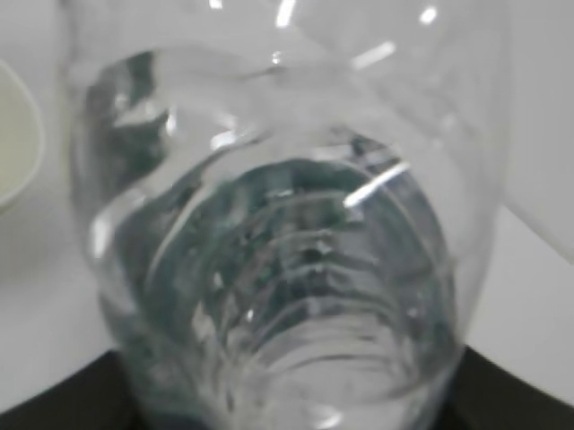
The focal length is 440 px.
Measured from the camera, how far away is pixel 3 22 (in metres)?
0.311

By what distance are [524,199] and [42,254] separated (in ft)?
1.506

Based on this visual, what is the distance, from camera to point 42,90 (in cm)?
30.0

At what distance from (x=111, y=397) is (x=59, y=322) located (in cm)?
18.9

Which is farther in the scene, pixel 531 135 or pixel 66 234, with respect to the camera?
pixel 531 135

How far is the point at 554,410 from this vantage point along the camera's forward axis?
0.201 ft

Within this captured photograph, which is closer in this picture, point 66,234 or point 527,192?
point 66,234

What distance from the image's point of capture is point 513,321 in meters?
0.402

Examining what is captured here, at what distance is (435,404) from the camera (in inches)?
2.72

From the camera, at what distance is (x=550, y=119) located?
425mm

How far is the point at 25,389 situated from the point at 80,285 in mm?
58

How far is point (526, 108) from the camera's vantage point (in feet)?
1.408

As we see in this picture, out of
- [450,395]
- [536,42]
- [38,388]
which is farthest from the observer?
[536,42]

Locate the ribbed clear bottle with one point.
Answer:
[287, 251]

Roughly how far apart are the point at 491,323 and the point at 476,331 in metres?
0.026

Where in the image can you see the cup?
(13,144)

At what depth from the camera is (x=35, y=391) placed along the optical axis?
0.676 ft

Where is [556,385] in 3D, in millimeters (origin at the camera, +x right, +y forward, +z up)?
(232, 383, -162)

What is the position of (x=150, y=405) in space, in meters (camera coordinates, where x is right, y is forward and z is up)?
(-0.022, 0.069, -0.032)
